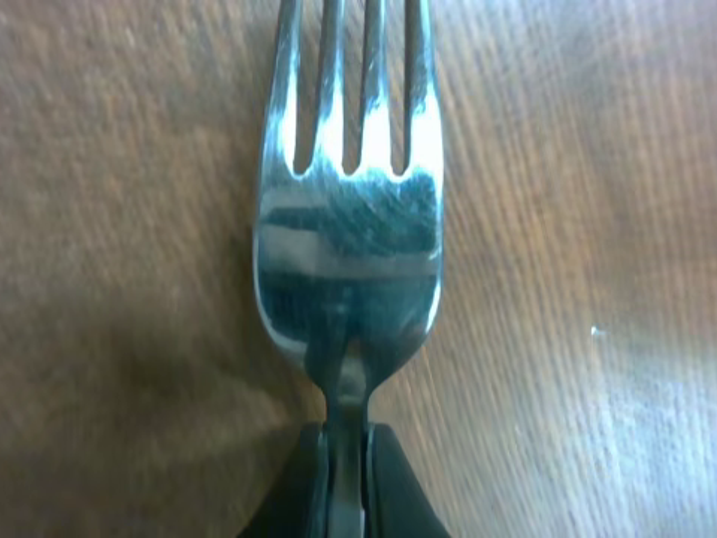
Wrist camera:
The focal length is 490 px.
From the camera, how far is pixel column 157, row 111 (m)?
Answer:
0.081 metres
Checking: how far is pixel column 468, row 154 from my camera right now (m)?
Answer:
0.091 metres
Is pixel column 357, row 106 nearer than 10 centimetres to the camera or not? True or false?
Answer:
true
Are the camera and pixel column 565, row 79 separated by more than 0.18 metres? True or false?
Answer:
false
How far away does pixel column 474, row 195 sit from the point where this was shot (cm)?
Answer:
9.3 centimetres
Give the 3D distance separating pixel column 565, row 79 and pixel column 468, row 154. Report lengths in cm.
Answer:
2.2 centimetres
